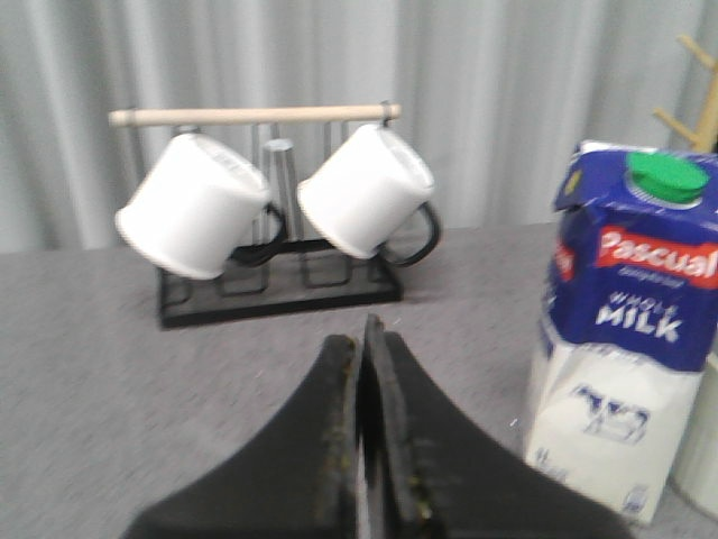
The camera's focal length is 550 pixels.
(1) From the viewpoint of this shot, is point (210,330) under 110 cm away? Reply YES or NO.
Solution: YES.
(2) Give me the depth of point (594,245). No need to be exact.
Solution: Approximately 26 cm.
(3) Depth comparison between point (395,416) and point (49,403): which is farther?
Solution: Point (49,403).
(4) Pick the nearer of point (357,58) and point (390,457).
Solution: Point (390,457).
